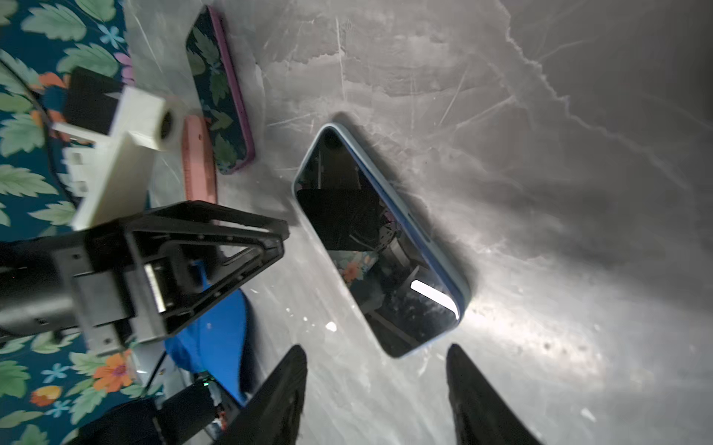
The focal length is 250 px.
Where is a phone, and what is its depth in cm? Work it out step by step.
Location: (409, 289)
Endpoints: (318, 132), (437, 336)
Size in pixels = √((437 − 318)² + (336 − 132)²) = 236 px
True size ≈ 14.9 cm
Depth = focal length × true size ÷ size in pixels = 250 × 14.9 ÷ 236 = 15.8 cm
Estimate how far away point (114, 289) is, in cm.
13.1
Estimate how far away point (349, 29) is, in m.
0.168
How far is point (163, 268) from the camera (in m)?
0.144
